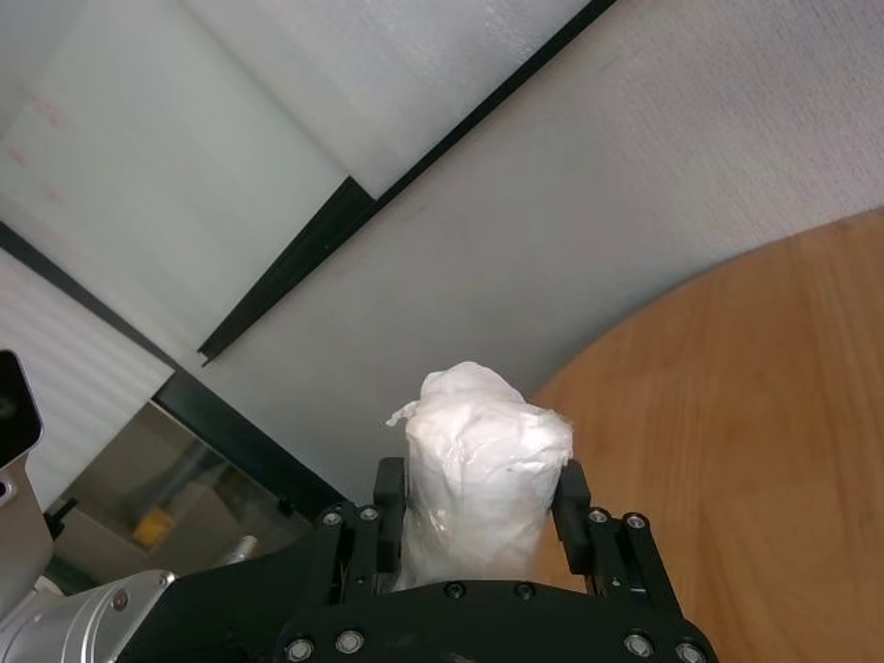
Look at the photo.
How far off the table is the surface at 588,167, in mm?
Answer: Around 141 mm.
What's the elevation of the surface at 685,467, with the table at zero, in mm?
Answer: Around 0 mm.
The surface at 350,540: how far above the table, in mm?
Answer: Around 216 mm.
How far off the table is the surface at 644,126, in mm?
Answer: Around 146 mm.
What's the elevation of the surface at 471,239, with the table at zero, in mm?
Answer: Around 141 mm.
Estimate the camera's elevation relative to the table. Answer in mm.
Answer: Around 270 mm.
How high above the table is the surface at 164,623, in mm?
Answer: Around 215 mm.
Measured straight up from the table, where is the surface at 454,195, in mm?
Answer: Around 197 mm.
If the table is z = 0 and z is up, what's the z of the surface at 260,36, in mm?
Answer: Around 451 mm.
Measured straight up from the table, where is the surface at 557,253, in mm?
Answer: Around 75 mm.
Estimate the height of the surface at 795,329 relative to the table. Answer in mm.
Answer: Around 0 mm.
